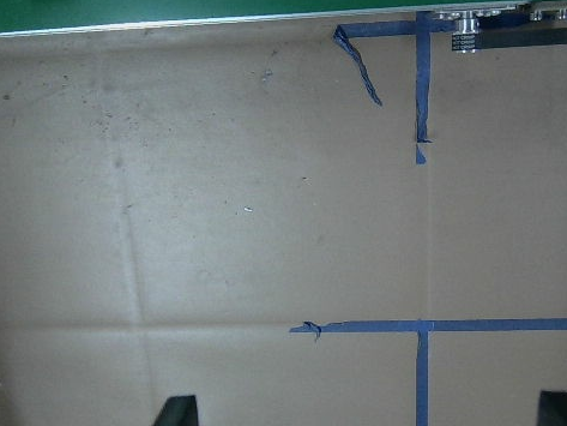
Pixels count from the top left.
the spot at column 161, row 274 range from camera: 49 cm
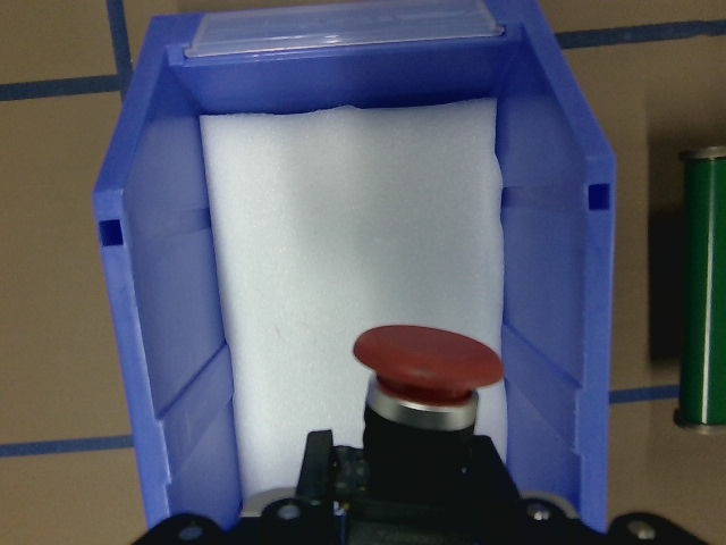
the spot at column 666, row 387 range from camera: 37 cm
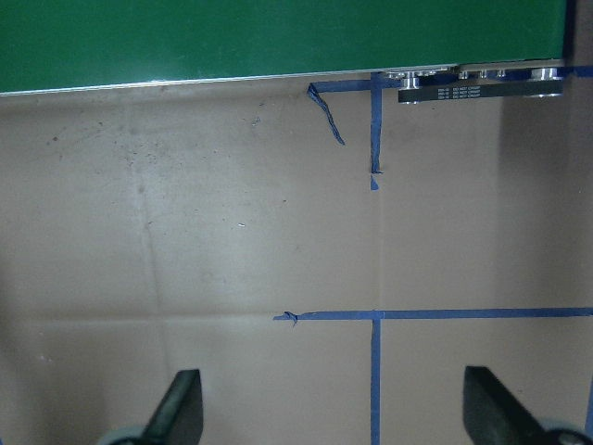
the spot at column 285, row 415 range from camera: 51 cm
